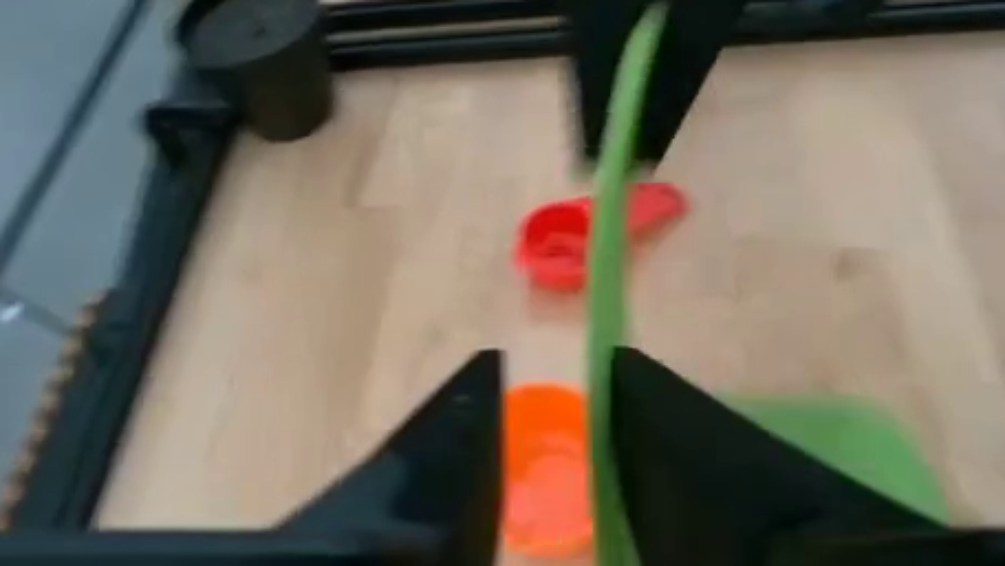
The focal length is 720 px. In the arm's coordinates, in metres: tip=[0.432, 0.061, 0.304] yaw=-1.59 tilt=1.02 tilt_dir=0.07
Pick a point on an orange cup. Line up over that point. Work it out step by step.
Orange cup: at (547, 525)
Where the gripper would land: below the image
Error right in the image ≈ -0.024 m
Error up in the image ≈ 0.075 m
Image right, in the arm's axes = (cos(yaw), sin(yaw)) = (cos(-1.59), sin(-1.59)) = (-0.019, -1.000)
Image up, in the arm's axes = (-sin(yaw), cos(yaw)) = (1.000, -0.019)
Move = error right · image right + error up · image up = -0.024 · (-0.019, -1.000) + 0.075 · (1.000, -0.019) = (0.075, 0.023) m
Target = tip + move = (0.432, 0.061) + (0.075, 0.023) = (0.507, 0.084) m
Distance to move = √(0.075² + 0.023²) = 0.078 m
Lined up already (within 0.02 m)? 0.078 ≥ 0.02, so no
